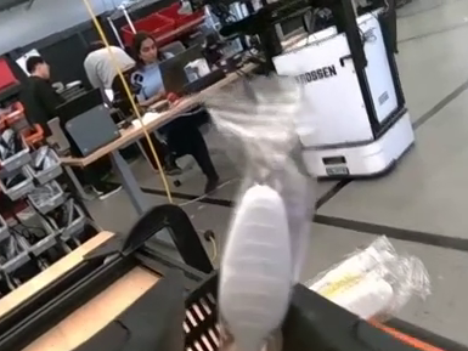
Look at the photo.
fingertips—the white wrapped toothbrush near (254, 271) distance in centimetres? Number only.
3
